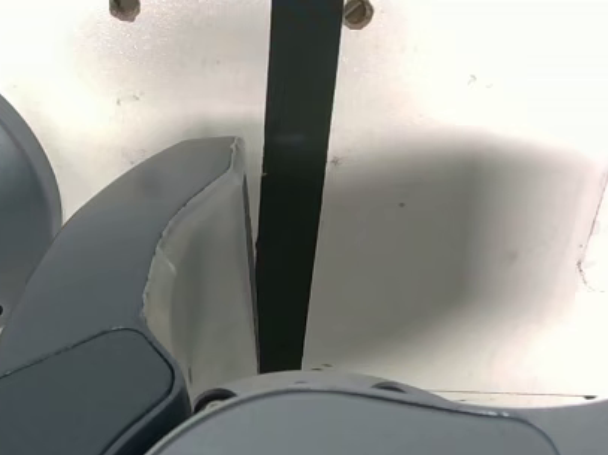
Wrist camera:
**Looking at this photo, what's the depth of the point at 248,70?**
I'd say 16.6 cm.

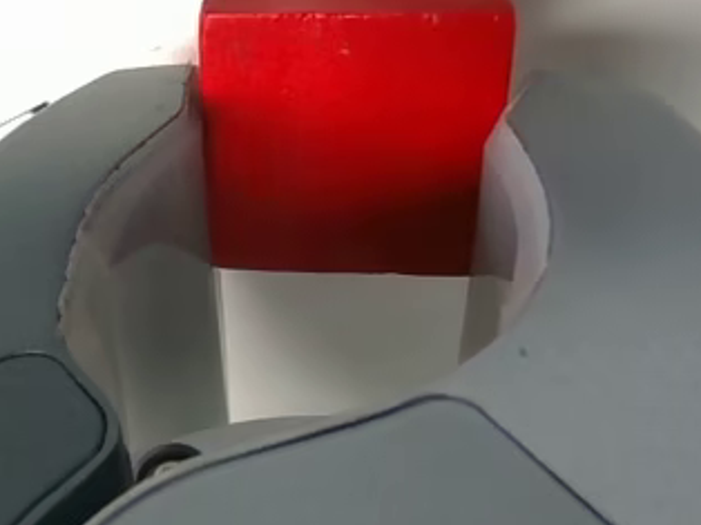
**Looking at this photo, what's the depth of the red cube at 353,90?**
I'd say 10.8 cm.

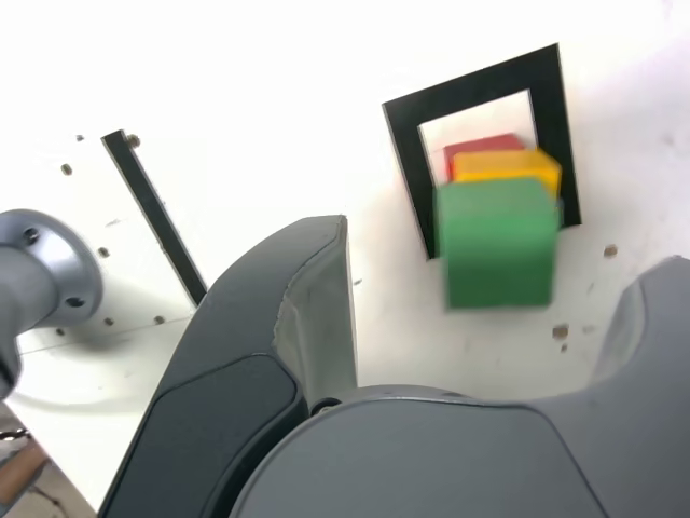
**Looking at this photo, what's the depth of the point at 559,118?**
I'd say 23.6 cm.

